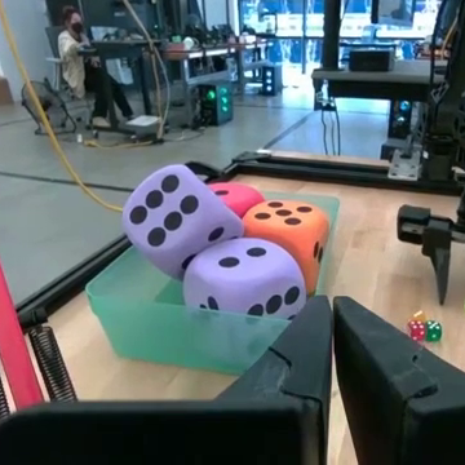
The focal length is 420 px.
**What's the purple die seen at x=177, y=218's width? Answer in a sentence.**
It measures about 3.0 inches.

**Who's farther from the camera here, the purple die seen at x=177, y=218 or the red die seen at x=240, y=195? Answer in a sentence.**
The more distant is the red die.

